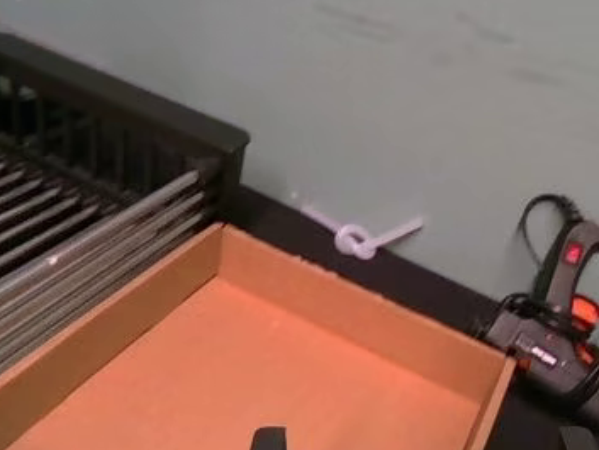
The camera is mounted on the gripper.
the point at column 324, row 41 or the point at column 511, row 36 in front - the point at column 511, row 36
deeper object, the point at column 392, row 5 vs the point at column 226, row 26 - the point at column 226, row 26
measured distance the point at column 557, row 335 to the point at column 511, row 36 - 18.2 cm
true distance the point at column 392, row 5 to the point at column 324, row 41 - 5.8 cm
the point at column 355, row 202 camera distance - 50.7 cm
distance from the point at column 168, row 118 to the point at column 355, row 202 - 15.1 cm
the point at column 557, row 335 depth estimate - 37.9 cm
